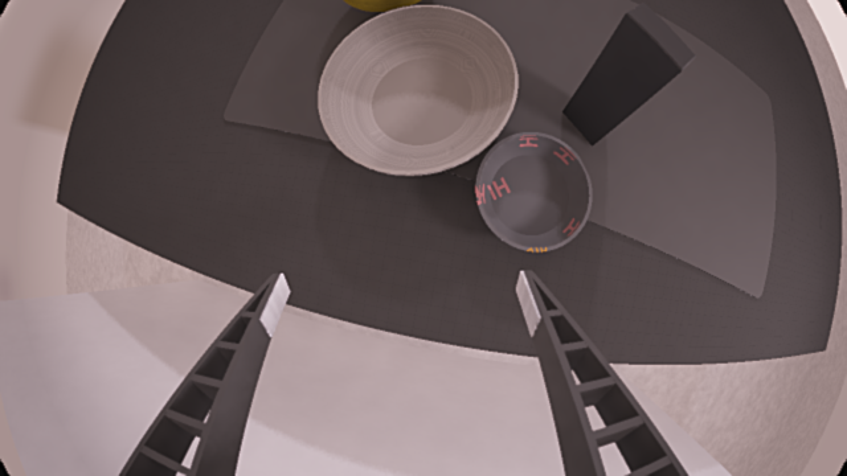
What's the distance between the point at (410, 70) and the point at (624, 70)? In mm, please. 166 mm
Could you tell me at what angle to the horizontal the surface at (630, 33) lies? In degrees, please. 90°
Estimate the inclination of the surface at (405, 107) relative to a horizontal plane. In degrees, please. 0°
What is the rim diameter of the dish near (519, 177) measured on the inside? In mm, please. 78 mm
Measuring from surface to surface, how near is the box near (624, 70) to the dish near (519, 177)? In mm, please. 29 mm
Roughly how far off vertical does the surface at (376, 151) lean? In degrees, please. 49°
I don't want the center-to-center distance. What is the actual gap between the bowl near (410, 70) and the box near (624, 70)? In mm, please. 43 mm
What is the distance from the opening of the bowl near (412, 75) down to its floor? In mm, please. 36 mm
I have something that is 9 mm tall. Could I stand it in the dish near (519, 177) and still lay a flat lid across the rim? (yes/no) yes
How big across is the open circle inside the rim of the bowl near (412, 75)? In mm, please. 140 mm
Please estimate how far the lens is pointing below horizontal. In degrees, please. 81°
